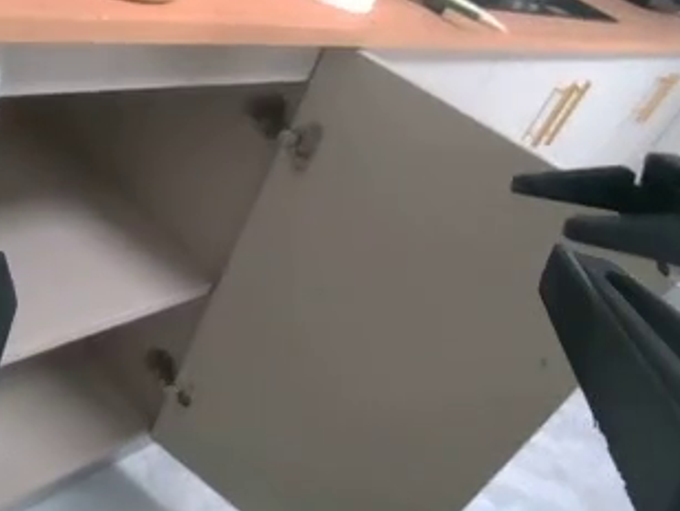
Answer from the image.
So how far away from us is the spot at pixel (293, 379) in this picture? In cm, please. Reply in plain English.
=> Along the camera's viewing axis, the spot at pixel (293, 379) is 87.0 centimeters out.
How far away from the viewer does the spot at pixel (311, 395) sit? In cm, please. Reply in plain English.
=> Along the camera's viewing axis, the spot at pixel (311, 395) is 86.4 centimeters out.
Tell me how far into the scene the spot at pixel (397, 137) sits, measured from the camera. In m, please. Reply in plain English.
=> Along the camera's viewing axis, the spot at pixel (397, 137) is 0.735 meters out.
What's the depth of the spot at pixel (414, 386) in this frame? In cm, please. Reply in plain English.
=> The distance between the lens and the spot at pixel (414, 386) is 79.4 centimeters.
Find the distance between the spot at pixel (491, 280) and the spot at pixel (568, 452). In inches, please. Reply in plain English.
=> Straight-line distance, the spot at pixel (491, 280) to the spot at pixel (568, 452): 45.3 inches.
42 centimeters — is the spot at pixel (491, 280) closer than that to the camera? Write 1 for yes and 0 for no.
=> 0
